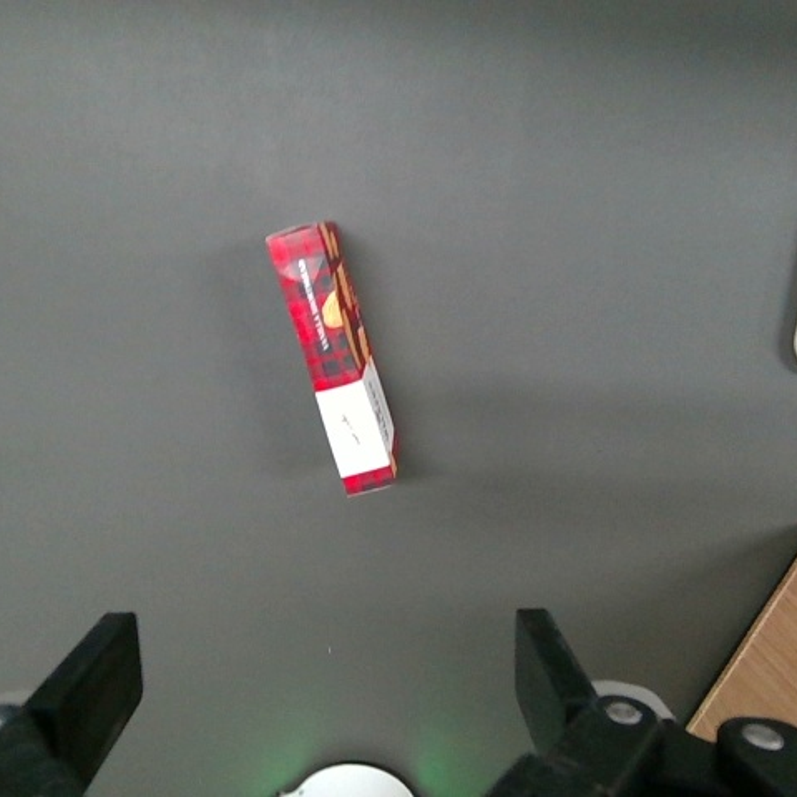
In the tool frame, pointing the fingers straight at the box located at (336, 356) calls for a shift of 1 cm to the left and 4 cm up.
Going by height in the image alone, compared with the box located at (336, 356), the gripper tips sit lower.
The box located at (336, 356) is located 34 cm from the end effector's fingertips.
